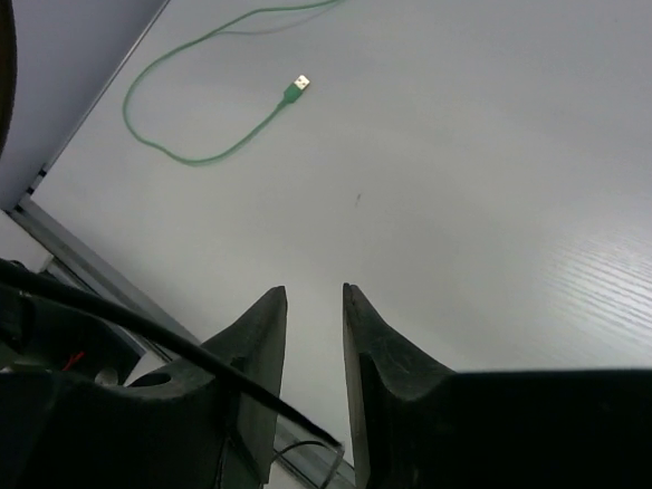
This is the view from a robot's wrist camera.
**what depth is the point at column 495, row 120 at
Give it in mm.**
374mm

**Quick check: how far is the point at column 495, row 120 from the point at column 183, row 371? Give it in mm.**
363mm

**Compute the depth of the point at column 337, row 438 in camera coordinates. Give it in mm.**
337mm

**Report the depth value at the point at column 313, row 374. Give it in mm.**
361mm

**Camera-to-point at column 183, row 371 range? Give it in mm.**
80mm

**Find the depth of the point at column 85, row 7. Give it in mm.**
602mm

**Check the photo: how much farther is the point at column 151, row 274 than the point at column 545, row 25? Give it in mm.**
77mm

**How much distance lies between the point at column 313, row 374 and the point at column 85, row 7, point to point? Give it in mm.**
592mm

